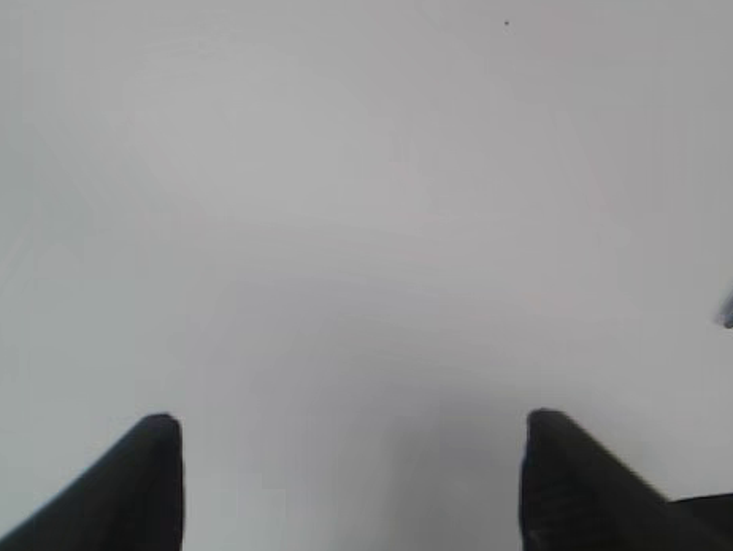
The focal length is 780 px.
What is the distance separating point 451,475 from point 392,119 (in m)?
0.161

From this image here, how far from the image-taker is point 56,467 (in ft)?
1.153

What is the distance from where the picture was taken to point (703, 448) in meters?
0.355

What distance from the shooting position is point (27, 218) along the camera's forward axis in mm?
345

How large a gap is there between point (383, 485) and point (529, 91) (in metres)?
0.187

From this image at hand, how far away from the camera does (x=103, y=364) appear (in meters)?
0.349

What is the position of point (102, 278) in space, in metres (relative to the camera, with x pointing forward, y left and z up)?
(0.347, 0.119, -0.001)

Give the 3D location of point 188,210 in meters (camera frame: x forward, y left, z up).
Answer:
(0.346, 0.080, 0.029)

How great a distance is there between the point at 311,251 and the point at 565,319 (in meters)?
0.117

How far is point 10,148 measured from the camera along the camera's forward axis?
0.344 meters

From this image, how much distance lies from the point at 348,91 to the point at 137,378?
0.524ft

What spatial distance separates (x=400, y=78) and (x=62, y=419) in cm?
21.5

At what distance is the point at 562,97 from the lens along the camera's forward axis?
346 millimetres

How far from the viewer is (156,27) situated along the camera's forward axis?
0.342 meters

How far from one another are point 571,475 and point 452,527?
0.272 m

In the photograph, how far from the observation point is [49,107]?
0.343m

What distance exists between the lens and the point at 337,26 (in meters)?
0.343

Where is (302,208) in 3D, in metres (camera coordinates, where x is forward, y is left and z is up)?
(0.347, 0.029, 0.030)
